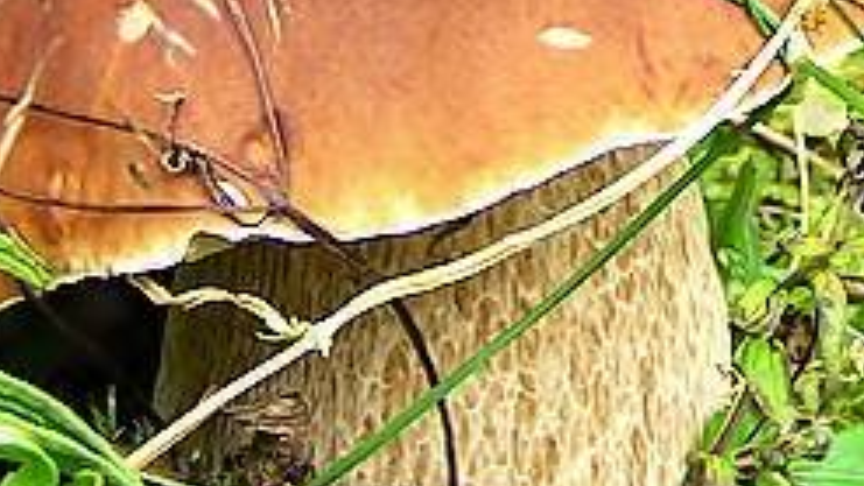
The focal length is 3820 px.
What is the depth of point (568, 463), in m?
0.448
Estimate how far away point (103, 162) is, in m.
0.400
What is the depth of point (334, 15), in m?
0.396
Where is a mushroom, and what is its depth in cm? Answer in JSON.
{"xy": [432, 40], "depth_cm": 39.3}
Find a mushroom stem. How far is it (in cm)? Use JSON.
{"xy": [515, 410], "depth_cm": 44.6}
